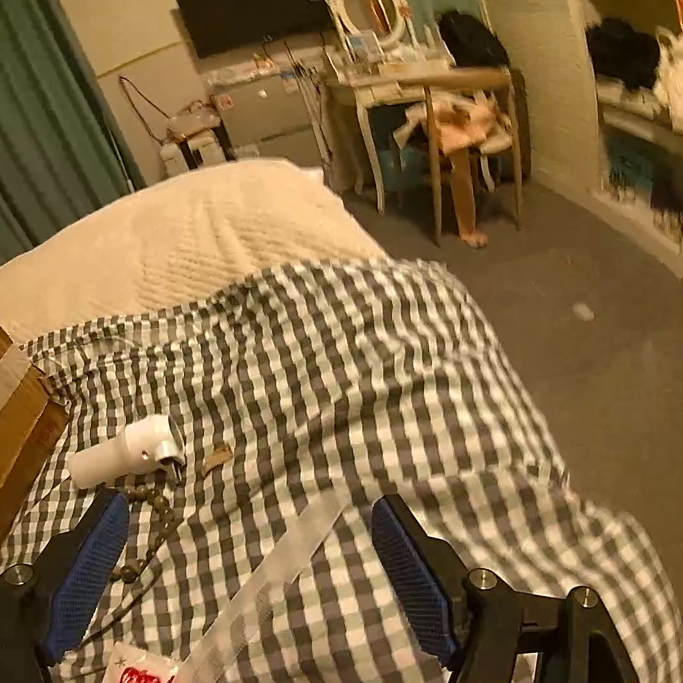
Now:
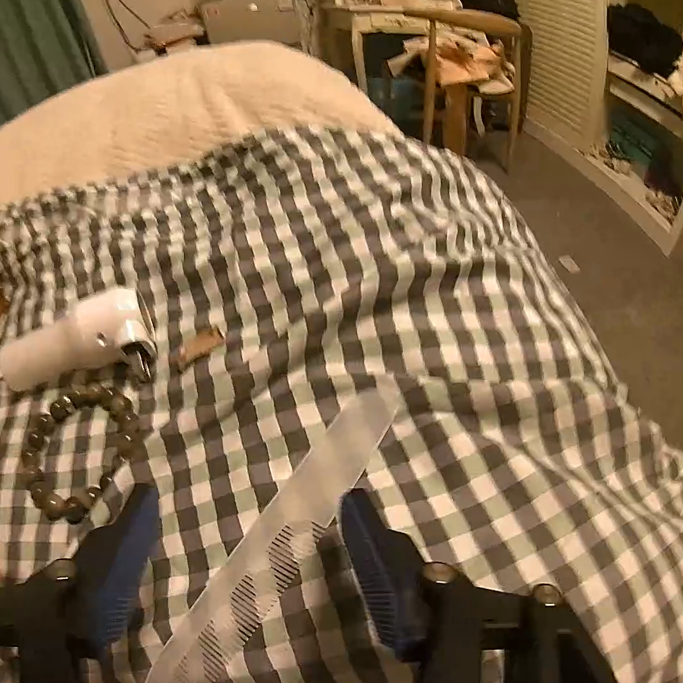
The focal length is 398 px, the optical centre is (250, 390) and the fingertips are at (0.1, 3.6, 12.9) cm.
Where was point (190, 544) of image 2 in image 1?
[207, 596]
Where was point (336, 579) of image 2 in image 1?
[294, 615]
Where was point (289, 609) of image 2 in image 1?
[265, 634]
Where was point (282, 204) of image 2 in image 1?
[274, 342]
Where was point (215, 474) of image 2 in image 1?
[225, 550]
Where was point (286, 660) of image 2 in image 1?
[262, 668]
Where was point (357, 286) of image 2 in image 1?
[320, 415]
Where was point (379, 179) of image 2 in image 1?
[349, 311]
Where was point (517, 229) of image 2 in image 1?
[476, 329]
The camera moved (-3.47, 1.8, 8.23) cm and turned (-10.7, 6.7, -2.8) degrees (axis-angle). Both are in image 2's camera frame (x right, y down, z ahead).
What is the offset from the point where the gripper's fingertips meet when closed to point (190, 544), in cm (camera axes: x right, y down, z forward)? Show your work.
Same point in image 1: (207, 596)
Lens distortion: too large to triangulate
Depth ≈ 16.0 cm
Right of the camera ≈ -2.6 cm
Down from the camera ≈ 6.6 cm
From the fingertips = (right, down, depth) - fingertips = (-2.6, 6.6, 16.0) - (0.1, 3.6, 12.9) = (-2.7, 3.0, 3.1) cm
Between the fingers? no
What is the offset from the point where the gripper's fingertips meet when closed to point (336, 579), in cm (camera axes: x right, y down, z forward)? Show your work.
Same point in image 1: (294, 615)
Lens distortion: large, but it has little effect on this depth
Corrected for the turn = (294, 615) rotated by (10.7, -6.7, 2.8) degrees = (237, 525)
Disparity in x = 237 - 336 = -99 px
Pixels from centre = 237 - 250 = -13 px
Depth = (focal length * move right - pixels from centre * move ahead) / disparity = (398 * (-3.47) - (-13) * 8.23) / (-99) = (-1381.06 - (-106.99)) / (-99) = -1274.07 / (-99) = 12.9 cm
Right of the camera ≈ 3.0 cm
Down from the camera ≈ 6.8 cm
From the fingertips = (right, down, depth) - fingertips = (3.0, 6.8, 12.9) - (0.1, 3.6, 12.9) = (2.9, 3.2, 0.0) cm
Between the fingers? no
